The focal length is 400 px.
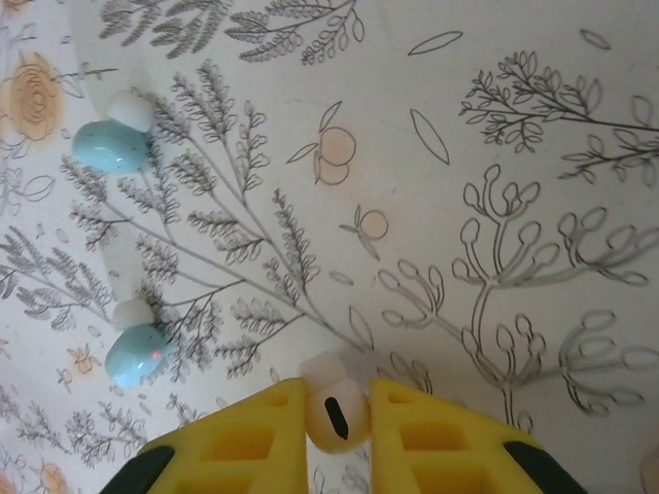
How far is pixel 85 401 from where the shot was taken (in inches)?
6.17

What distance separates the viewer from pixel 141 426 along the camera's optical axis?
14.4 cm

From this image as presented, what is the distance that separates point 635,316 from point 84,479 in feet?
0.66

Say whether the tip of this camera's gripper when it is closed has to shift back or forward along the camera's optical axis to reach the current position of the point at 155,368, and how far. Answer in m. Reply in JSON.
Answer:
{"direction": "forward", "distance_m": 0.042}

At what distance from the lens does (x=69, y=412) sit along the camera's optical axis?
16.3 centimetres

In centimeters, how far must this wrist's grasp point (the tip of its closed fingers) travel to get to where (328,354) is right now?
1.2

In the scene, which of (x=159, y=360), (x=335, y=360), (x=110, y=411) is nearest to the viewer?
(x=335, y=360)

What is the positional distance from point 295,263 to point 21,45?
0.425 feet

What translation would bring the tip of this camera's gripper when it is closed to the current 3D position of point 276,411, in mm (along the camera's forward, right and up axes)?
(-19, -12, 5)

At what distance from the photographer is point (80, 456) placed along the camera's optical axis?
165 millimetres

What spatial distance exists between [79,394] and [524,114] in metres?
0.18

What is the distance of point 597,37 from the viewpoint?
70 mm

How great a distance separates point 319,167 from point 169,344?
7.9 cm

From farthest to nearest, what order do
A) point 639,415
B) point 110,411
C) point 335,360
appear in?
point 110,411
point 335,360
point 639,415

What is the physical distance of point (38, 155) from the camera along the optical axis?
14.6 cm

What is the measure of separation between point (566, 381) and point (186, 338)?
10.4 centimetres

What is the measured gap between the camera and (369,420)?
86 millimetres

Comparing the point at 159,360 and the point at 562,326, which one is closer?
the point at 562,326

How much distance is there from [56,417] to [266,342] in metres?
0.12

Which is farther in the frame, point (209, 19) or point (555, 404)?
point (209, 19)

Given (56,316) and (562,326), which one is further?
(56,316)

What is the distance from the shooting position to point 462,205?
0.08 m

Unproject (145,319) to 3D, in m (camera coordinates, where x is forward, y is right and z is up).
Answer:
(0.125, -0.059, -0.023)

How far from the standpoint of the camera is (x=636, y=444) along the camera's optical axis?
0.08 meters

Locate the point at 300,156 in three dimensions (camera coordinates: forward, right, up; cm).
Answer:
(9.9, -0.8, 2.2)

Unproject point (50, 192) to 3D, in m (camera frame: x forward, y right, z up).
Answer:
(0.146, -0.103, 0.020)

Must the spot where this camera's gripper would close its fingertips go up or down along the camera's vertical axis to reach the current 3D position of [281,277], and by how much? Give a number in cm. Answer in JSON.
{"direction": "up", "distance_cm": 2.7}
